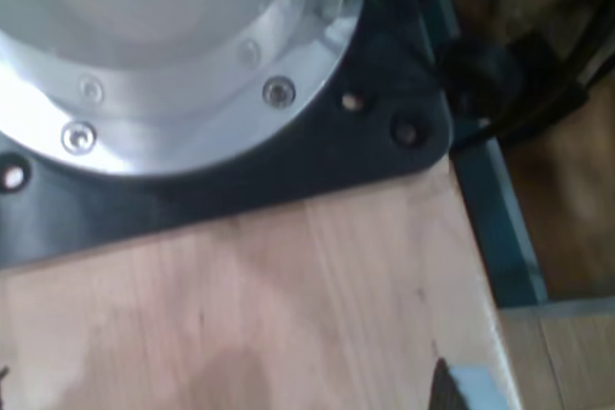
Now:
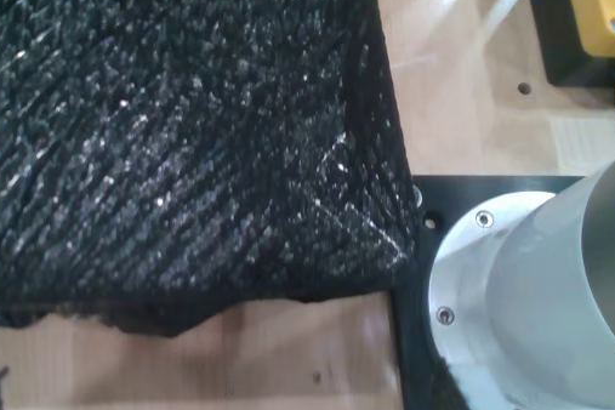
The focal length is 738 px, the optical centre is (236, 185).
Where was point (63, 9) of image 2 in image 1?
out of view
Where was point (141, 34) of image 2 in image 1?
out of view
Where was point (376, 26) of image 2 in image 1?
out of view
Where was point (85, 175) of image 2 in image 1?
out of view
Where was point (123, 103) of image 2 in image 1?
out of view
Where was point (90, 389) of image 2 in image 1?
out of view
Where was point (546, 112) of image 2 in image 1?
out of view
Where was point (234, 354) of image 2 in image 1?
out of view
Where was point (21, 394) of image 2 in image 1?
out of view
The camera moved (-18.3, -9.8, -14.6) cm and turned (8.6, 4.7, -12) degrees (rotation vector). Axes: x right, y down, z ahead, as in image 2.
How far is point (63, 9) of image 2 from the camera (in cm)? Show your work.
Same point in image 1: out of view, so can't triangulate
Depth by eye ≈ 29.1 cm
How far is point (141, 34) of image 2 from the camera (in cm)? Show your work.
Same point in image 1: out of view, so can't triangulate
Depth by eye ≈ 29.1 cm
